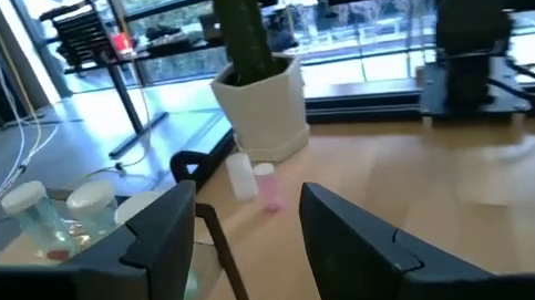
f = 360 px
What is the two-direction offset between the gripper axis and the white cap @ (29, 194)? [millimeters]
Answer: 137 millimeters left / 62 millimeters down
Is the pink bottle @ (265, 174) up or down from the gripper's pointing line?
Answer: down
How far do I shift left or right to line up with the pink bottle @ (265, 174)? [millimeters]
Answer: 47 millimeters right
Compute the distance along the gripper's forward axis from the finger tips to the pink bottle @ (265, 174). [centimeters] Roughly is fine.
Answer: ~31 centimeters
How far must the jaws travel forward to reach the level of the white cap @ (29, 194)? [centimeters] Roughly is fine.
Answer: ~11 centimeters
